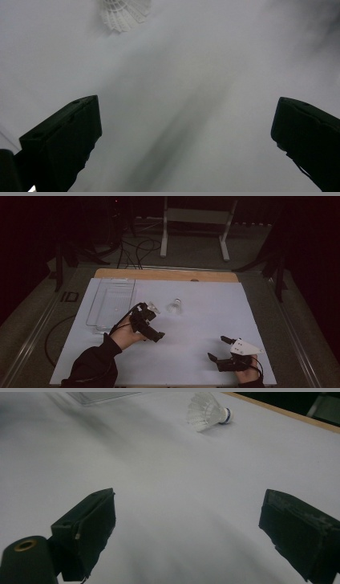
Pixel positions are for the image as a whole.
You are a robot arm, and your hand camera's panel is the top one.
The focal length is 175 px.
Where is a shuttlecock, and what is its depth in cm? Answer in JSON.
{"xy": [124, 13], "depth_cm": 22.9}
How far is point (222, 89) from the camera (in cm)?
21.0
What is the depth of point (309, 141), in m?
0.07
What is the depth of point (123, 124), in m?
0.19
